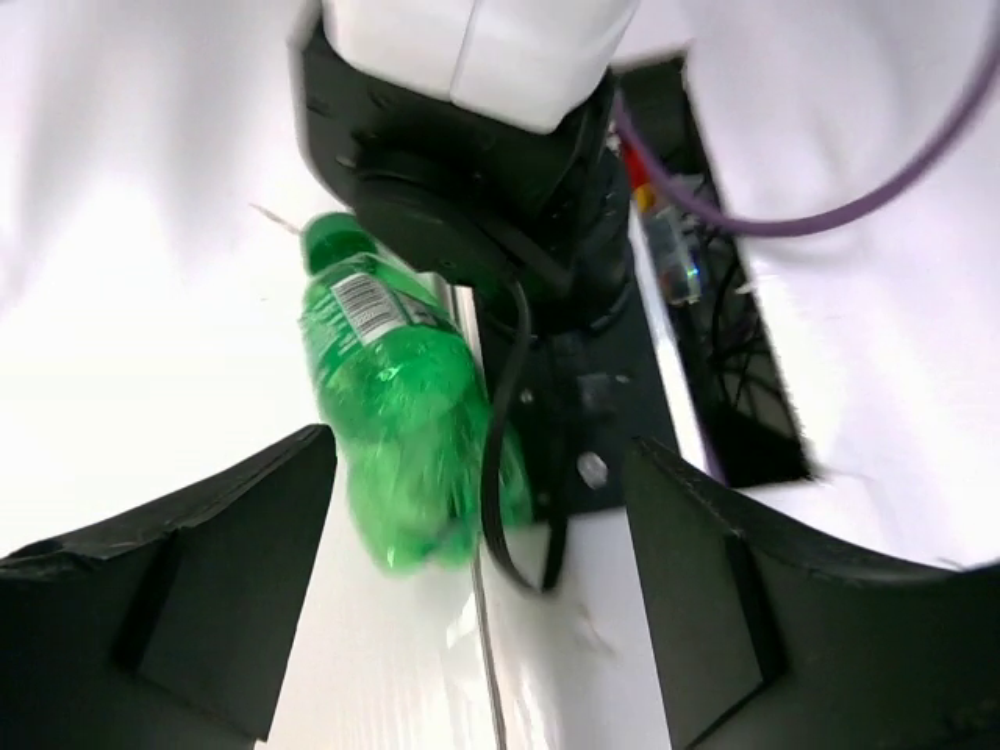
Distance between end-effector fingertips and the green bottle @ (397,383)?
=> 6.0 cm from the fingertips.
